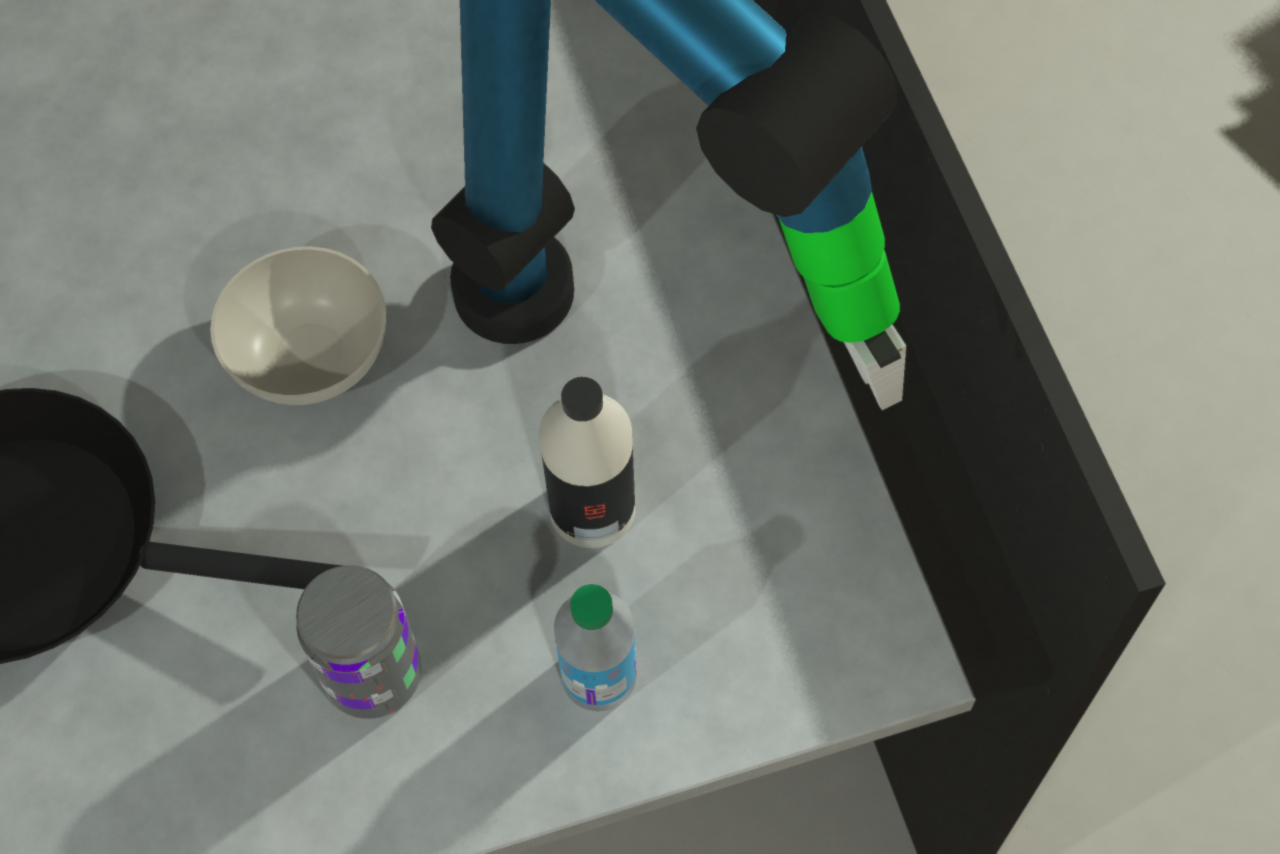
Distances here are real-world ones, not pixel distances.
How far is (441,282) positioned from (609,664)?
1.401ft

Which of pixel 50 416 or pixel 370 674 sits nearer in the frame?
pixel 370 674

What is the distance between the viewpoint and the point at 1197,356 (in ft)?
8.398

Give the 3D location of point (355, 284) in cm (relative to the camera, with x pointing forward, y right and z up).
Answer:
(157.0, -24.1, 12.1)

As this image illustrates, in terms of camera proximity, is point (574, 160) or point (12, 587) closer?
point (12, 587)

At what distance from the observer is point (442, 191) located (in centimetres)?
165.3

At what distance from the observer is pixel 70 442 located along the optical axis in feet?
5.045

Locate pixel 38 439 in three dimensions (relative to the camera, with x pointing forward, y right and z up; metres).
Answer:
(1.542, -0.501, -0.010)

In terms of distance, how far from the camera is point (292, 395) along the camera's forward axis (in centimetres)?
149.6

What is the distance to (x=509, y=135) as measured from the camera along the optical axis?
52.24 inches

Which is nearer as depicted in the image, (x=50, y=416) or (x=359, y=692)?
(x=359, y=692)

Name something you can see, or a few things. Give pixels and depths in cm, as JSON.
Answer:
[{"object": "jar", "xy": [358, 641], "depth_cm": 131.9}]

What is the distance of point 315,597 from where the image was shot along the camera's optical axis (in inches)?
52.56

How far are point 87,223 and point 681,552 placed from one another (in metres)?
0.614

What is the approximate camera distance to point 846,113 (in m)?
1.032

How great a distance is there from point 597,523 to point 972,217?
374mm

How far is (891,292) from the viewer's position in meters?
1.172

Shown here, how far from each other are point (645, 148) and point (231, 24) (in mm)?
416
